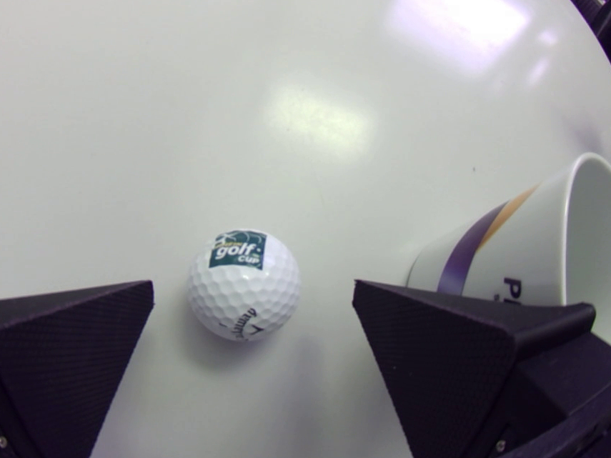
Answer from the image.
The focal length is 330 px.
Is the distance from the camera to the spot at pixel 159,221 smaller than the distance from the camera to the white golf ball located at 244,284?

no

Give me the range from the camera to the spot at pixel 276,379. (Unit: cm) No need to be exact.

roughly 14 centimeters

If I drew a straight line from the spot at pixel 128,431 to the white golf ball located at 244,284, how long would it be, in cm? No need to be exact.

roughly 10 centimeters

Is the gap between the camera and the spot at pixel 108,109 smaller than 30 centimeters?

yes

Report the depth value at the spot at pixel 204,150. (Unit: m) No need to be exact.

roughly 0.15 meters

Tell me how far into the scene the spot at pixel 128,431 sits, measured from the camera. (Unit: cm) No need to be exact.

roughly 12 centimeters

